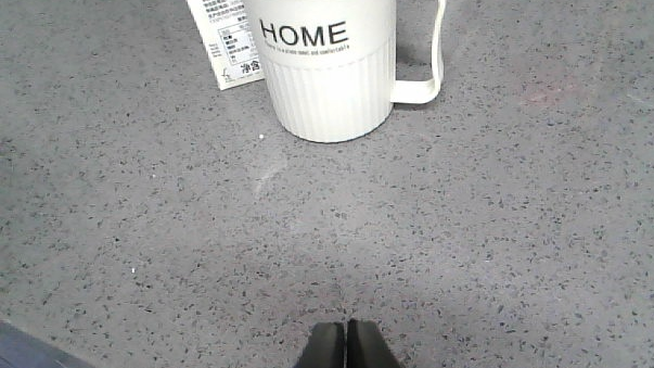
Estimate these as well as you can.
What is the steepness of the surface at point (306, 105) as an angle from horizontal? 88°
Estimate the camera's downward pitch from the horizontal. 46°
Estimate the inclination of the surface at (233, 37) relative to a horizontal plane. 86°
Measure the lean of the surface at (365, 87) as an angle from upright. 1°
